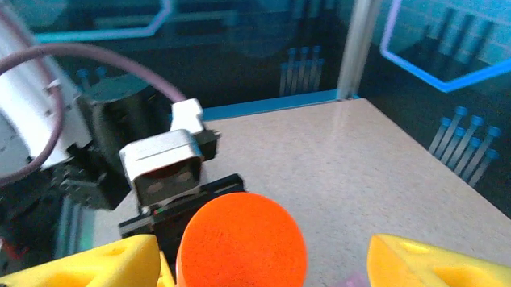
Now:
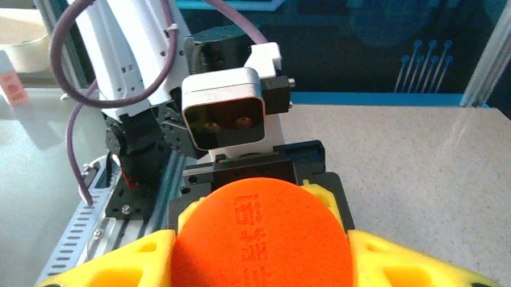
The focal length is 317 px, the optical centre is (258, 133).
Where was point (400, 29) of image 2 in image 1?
[275, 40]
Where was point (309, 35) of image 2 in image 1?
[192, 55]
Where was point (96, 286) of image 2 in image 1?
on the gripper
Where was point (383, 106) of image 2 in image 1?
[273, 111]
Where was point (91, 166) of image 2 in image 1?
out of view
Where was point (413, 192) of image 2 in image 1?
[309, 188]
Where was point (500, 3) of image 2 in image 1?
[349, 11]
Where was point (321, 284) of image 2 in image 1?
moved
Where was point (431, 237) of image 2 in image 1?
[329, 226]
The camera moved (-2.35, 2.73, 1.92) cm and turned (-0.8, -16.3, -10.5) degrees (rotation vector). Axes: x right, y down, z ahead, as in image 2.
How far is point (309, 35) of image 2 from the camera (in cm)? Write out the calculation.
Same point in image 1: (192, 55)
Lens distortion: small
Corrected for the turn = (192, 55) rotated by (0.8, 16.3, 10.5) degrees = (298, 49)
Parallax in y = 49 - 35 = 14 px
Pixels from centre = 49 - 133 = -84 px
Depth = (focal length * move down - pixels from centre * move ahead) / parallax = (317 * 2.73 - (-84) * 1.92) / 14 = (865.41 - (-161.28)) / 14 = 1026.69 / 14 = 73.3 cm
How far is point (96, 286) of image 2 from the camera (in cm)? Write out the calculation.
Same point in image 1: it moves with the camera, so can't triangulate
Estimated depth ≈ 6.4 cm
